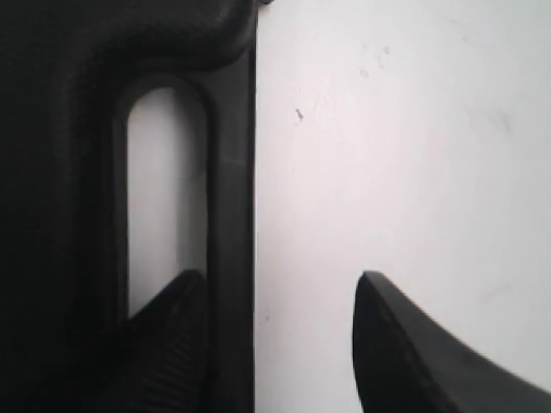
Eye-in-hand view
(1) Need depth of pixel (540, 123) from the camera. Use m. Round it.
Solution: 0.20 m
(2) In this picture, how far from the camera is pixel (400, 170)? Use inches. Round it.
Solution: 8 in
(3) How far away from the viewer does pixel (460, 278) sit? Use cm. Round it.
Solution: 20 cm
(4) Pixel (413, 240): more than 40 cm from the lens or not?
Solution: nope
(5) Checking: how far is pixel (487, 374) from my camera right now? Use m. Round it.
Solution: 0.08 m
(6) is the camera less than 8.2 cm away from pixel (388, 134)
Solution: nope
